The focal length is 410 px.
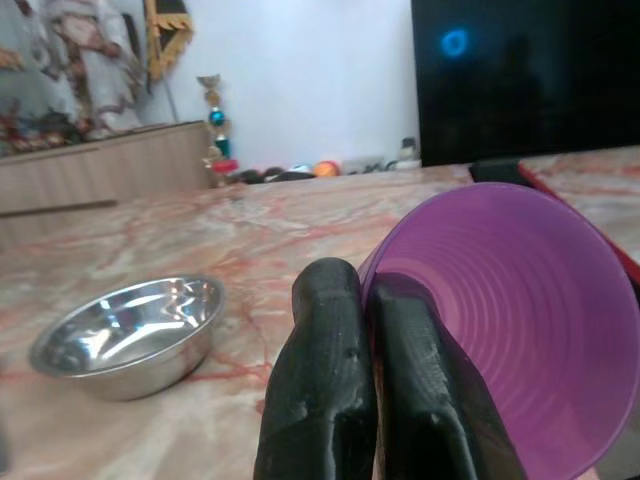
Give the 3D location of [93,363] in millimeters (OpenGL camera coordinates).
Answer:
(-191, -107, -330)

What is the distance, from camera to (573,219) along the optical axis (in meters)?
0.107

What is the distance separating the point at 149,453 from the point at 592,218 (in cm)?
52.8

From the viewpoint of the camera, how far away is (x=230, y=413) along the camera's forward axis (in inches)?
10.72

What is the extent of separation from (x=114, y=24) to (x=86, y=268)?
117.0 centimetres

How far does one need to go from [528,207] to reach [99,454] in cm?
28.9

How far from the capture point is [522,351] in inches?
4.96

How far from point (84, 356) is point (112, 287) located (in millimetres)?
213

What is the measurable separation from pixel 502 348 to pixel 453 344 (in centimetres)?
7.5

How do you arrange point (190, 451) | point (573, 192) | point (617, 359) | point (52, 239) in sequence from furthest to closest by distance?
point (52, 239), point (573, 192), point (190, 451), point (617, 359)

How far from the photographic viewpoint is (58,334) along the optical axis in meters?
0.324

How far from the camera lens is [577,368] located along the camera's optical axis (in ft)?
0.360

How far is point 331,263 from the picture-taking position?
9.2 centimetres

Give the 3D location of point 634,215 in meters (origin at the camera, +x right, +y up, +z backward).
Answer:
(0.377, 0.024, -0.480)

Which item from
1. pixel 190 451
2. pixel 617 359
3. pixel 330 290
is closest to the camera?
pixel 330 290

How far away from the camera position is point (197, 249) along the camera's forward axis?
0.614 metres

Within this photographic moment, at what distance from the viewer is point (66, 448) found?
264 mm

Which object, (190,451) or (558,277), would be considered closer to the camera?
(558,277)

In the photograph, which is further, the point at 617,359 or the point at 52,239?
the point at 52,239

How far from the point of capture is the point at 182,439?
10.11 inches

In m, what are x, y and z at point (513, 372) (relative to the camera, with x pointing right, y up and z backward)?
(0.060, -0.043, -0.125)

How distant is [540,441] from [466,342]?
0.137 ft

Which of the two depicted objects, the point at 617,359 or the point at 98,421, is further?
the point at 98,421
